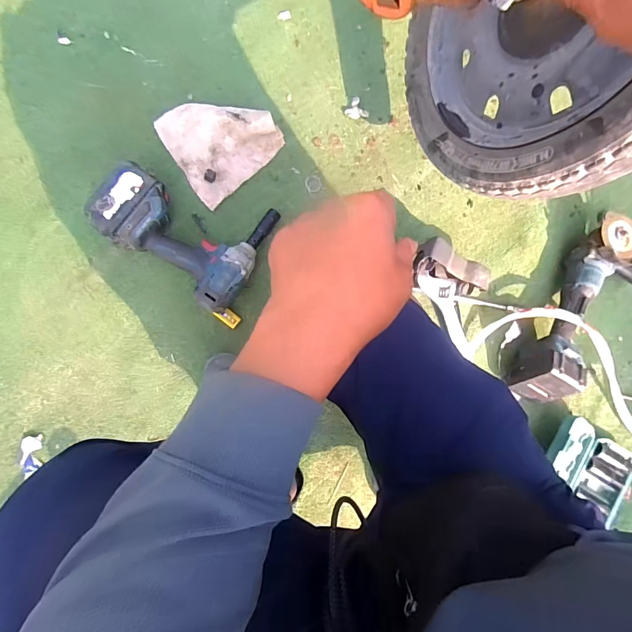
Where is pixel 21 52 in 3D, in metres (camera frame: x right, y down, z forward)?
(-0.526, -0.470, 0.667)

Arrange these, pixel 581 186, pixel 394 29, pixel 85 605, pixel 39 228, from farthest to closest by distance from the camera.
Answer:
pixel 394 29 > pixel 39 228 > pixel 581 186 > pixel 85 605

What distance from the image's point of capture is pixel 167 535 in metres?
0.16

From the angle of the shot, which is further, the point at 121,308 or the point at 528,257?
the point at 528,257

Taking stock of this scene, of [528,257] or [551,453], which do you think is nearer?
[551,453]

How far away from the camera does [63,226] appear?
0.65 meters

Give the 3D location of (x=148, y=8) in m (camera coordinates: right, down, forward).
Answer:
(-0.314, -0.575, 0.699)

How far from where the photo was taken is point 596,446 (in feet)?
2.39

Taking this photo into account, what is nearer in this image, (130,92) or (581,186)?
(581,186)

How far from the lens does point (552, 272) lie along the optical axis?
2.535 ft

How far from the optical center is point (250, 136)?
672 mm

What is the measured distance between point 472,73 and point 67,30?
2.323 feet

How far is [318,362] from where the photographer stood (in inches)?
7.52

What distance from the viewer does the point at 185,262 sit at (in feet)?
2.02

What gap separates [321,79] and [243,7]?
201 mm

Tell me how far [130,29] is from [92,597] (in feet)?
2.88

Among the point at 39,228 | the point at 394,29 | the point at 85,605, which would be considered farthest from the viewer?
the point at 394,29

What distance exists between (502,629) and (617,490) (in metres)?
0.75

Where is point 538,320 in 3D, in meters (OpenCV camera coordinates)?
(0.458, 0.010, 0.770)

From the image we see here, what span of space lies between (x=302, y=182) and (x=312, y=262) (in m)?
0.53

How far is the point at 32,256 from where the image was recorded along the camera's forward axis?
651 mm

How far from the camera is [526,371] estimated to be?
680 millimetres

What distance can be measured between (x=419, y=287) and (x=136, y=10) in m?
0.74
